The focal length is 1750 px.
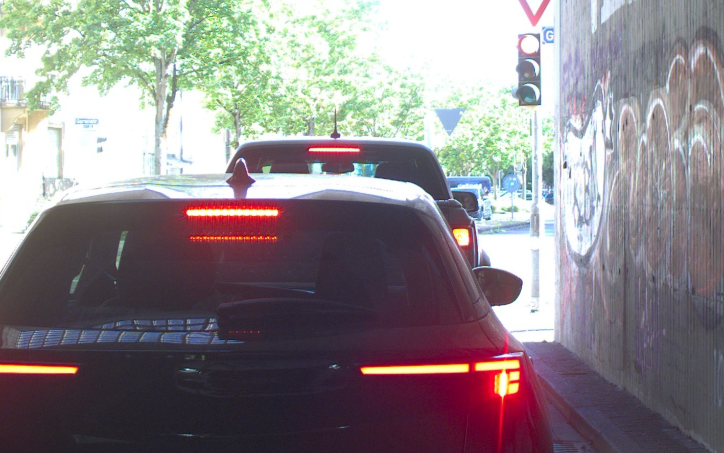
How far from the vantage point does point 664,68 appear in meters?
10.9

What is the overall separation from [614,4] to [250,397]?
9242mm

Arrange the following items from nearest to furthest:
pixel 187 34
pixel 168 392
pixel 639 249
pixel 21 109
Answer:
1. pixel 168 392
2. pixel 639 249
3. pixel 187 34
4. pixel 21 109

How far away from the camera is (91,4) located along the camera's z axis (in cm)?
5709

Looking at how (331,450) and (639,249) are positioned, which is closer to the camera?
(331,450)

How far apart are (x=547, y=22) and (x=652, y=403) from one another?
8907 millimetres

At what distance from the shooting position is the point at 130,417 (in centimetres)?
440

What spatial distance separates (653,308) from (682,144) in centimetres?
153

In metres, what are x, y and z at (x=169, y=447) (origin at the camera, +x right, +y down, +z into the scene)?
(-0.47, 0.53, 4.28)

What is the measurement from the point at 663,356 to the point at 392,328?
22.3 ft

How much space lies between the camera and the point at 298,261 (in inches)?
185

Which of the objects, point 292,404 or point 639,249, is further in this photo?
point 639,249

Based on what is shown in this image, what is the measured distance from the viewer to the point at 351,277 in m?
4.66

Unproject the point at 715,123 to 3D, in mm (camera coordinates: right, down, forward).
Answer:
(1898, -551, 9367)

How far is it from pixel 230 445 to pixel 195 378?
0.19 m

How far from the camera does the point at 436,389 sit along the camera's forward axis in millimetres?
4408

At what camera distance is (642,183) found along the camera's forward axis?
11.7 meters

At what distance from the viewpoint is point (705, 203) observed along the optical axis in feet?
31.8

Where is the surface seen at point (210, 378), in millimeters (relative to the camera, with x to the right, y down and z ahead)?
(-371, 370, 4306)

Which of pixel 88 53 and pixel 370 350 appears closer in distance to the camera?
pixel 370 350

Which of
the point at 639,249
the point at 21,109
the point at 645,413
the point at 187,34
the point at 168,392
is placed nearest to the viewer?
the point at 168,392

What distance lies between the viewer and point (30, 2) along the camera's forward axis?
56.0 metres

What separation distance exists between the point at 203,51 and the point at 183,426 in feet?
182
